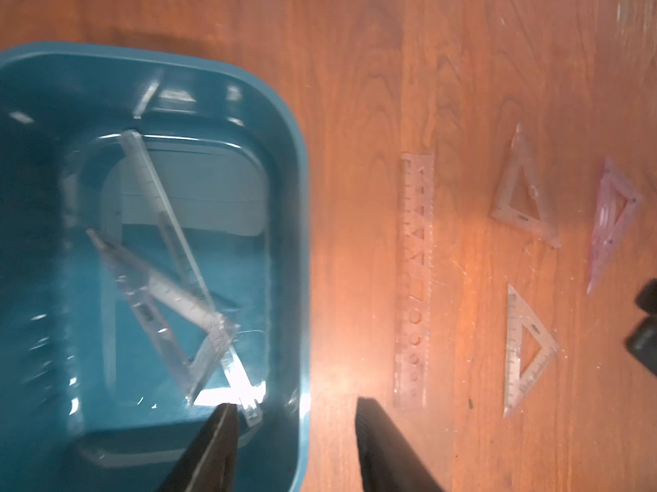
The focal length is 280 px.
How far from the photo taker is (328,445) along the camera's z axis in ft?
0.751

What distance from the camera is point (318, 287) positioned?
22.4 cm

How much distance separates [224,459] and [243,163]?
0.577 ft

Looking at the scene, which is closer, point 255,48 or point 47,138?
point 47,138

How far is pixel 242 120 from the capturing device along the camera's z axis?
178mm

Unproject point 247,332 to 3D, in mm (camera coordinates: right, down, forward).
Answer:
(-62, 62, 205)

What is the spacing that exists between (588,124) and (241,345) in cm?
38.0

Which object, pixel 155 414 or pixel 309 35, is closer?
pixel 155 414

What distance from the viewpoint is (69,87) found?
0.433ft

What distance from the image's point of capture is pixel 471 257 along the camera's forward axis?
0.870 feet

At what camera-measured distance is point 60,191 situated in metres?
0.163

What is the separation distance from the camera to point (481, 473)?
0.274 m

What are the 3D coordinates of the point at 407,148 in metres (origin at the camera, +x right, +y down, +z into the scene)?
(0.066, -0.079, 0.246)

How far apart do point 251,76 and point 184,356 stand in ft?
0.588

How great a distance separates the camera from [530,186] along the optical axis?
0.282 meters

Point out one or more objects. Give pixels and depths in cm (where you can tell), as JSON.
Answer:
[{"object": "teal storage box", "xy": [297, 178], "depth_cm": 15.1}, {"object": "straight clear ruler", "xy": [415, 276]}]

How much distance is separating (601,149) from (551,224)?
3.60 inches

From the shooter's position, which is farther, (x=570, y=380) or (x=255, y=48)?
(x=570, y=380)
